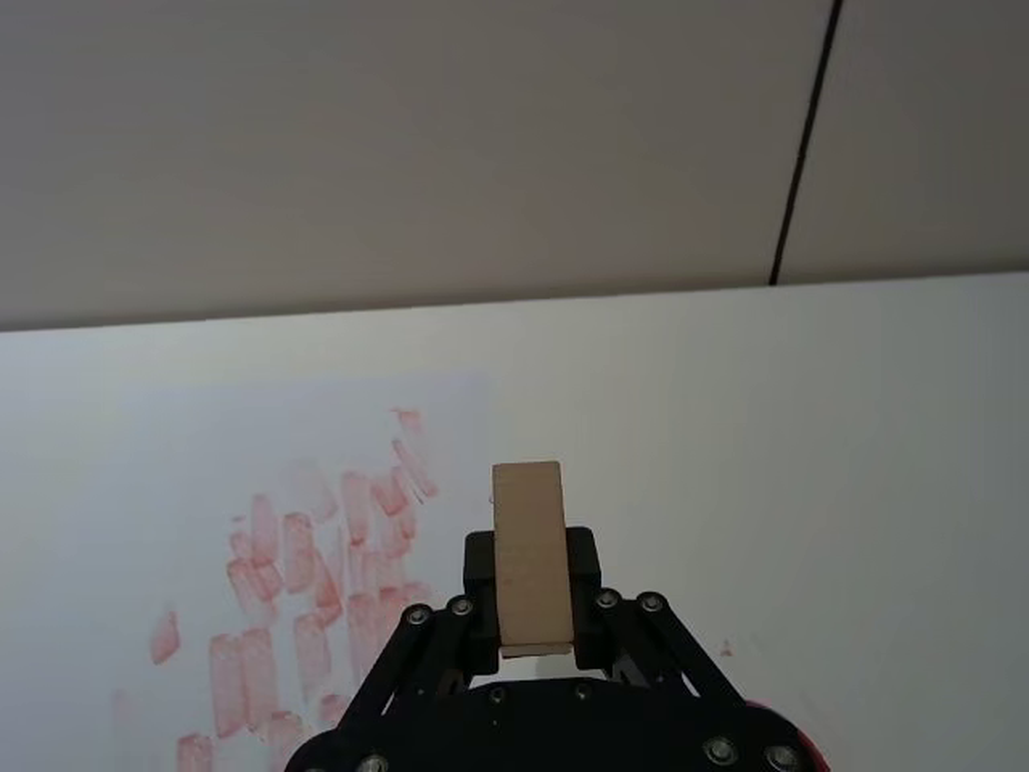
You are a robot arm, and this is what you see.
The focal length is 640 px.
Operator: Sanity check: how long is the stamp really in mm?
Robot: 48
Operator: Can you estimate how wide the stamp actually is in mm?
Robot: 19
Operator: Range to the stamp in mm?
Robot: 162
